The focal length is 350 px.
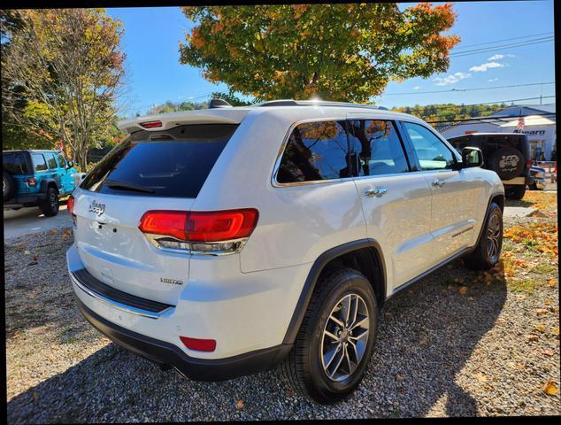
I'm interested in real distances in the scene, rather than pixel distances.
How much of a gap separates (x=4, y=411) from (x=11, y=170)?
891cm

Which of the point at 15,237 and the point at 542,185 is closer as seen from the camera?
the point at 15,237

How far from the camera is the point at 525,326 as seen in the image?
3178 millimetres

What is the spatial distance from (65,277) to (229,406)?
3596 millimetres

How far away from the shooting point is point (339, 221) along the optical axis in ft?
7.09

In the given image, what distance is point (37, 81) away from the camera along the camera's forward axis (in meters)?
12.9

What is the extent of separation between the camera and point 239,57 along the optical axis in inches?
294

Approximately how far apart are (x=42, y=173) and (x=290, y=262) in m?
10.5

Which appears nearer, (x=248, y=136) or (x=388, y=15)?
(x=248, y=136)

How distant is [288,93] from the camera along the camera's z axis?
7.63 meters

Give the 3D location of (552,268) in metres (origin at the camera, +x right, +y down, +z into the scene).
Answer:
(3.40, 0.70, 4.40)

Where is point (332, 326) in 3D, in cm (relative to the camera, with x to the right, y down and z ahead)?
(33, 73, 226)

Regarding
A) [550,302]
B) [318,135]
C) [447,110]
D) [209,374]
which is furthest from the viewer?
[447,110]

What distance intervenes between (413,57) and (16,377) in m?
9.76

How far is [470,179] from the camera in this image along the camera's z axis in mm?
3770

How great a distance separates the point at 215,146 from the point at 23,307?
345 centimetres

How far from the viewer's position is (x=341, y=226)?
2176 millimetres

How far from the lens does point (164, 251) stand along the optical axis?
5.87ft

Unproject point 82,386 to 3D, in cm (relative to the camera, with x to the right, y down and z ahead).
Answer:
(-142, 125, 253)

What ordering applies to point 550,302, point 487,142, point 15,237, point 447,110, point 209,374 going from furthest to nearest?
point 447,110 > point 487,142 > point 15,237 > point 550,302 > point 209,374

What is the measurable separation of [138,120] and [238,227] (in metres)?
1.12

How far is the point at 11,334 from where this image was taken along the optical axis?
332 cm
